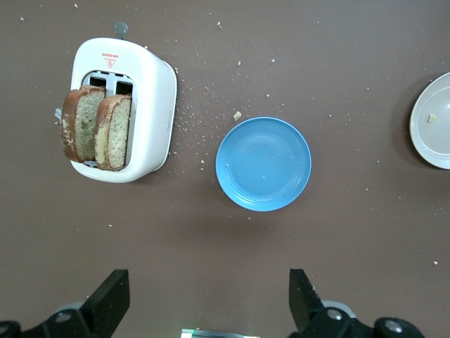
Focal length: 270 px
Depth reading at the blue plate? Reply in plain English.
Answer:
The camera is separated from the blue plate by 581 mm.
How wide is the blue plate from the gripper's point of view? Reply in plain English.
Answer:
The blue plate measures 197 mm across.
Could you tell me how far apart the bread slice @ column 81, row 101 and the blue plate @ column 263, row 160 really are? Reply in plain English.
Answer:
distance from the bread slice @ column 81, row 101 to the blue plate @ column 263, row 160 is roughly 356 mm
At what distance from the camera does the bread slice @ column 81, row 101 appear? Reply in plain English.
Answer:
The camera depth at the bread slice @ column 81, row 101 is 360 mm.
